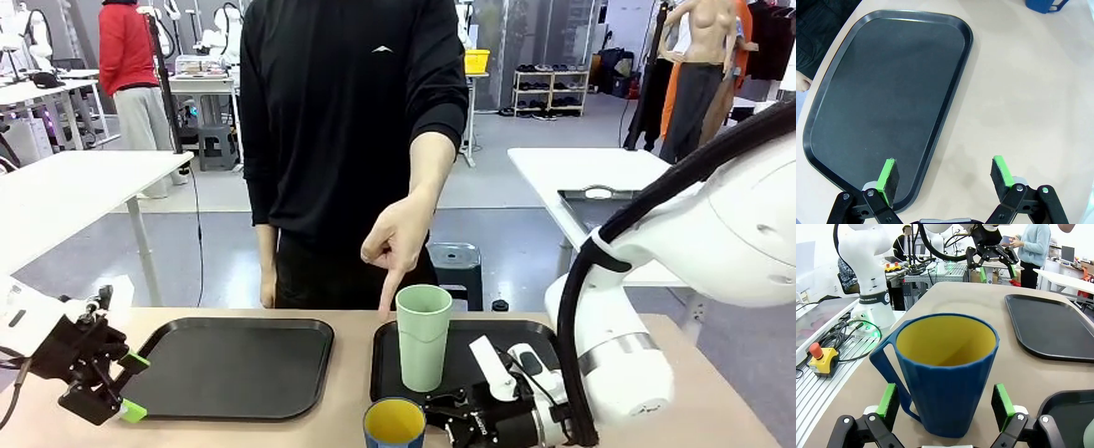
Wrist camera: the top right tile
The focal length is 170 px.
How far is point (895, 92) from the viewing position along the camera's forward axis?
0.851 feet

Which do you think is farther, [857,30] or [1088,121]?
[857,30]

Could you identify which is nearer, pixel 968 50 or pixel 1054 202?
pixel 1054 202

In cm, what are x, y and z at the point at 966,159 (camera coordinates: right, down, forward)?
(3.1, 6.2, 22.8)

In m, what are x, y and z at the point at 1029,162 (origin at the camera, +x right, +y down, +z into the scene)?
(0.123, 0.068, 0.215)

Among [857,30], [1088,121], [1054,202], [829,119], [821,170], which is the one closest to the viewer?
[1054,202]

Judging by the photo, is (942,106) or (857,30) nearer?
(942,106)

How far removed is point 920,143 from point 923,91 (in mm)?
78

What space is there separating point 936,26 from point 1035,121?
234 mm

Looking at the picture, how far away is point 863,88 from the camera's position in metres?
0.270

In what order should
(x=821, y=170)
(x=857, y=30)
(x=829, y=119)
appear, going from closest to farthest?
(x=821, y=170) < (x=829, y=119) < (x=857, y=30)

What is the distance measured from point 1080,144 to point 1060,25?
243 mm

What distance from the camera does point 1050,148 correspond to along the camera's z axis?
214 millimetres

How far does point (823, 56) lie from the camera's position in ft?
1.200

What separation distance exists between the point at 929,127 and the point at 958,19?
0.630ft

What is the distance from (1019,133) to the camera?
0.226 metres

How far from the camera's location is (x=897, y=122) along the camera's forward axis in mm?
248

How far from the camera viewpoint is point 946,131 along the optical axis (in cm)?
24.0

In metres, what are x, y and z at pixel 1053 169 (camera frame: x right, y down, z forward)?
(0.163, 0.082, 0.207)

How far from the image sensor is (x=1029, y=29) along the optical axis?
0.261 m

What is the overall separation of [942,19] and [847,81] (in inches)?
8.36

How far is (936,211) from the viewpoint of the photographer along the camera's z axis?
0.216 metres

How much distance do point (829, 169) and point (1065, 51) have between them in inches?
19.26
